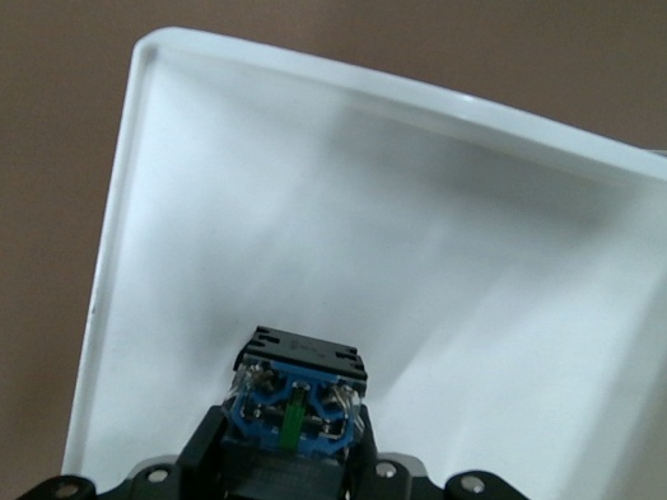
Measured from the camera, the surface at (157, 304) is 15.8 cm away.
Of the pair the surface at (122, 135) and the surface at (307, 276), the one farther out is the surface at (307, 276).
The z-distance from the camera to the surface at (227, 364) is 16.9 cm.
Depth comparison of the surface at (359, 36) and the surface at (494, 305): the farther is the surface at (359, 36).
